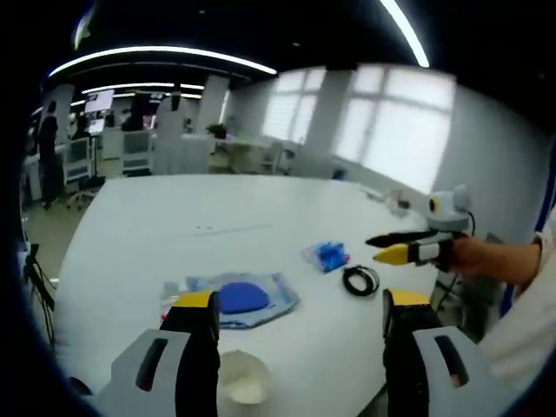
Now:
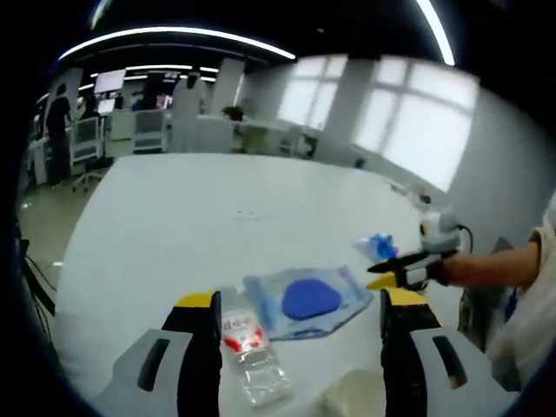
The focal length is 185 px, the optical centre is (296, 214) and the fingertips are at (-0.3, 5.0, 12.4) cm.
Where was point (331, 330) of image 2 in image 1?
[253, 325]
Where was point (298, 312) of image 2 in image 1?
[227, 307]
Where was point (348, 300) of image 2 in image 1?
[276, 301]
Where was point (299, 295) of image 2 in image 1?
[231, 295]
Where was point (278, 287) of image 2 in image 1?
[213, 287]
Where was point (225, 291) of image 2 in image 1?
[170, 286]
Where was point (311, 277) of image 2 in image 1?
[244, 281]
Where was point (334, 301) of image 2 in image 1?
[262, 302]
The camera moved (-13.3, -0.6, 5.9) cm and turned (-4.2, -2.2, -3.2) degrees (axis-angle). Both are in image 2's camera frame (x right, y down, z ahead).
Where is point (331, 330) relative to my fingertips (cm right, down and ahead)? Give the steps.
Match in image 1: (253, 325)
Lens distortion: too large to triangulate
Depth ≈ 25.1 cm
Right of the camera ≈ 5.6 cm
Down from the camera ≈ 18.6 cm
Offset = (right, down, depth) - fingertips = (5.6, 18.6, 25.1) - (-0.3, 5.0, 12.4) = (5.9, 13.6, 12.7) cm
Between the fingers? no
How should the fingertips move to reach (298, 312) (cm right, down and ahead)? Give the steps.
Match in image 1: (227, 307)
Lens distortion: too large to triangulate
Depth ≈ 25.8 cm
Right of the camera ≈ 0.3 cm
Down from the camera ≈ 15.1 cm
Offset = (right, down, depth) - fingertips = (0.3, 15.1, 25.8) - (-0.3, 5.0, 12.4) = (0.6, 10.1, 13.4) cm
Between the fingers? no
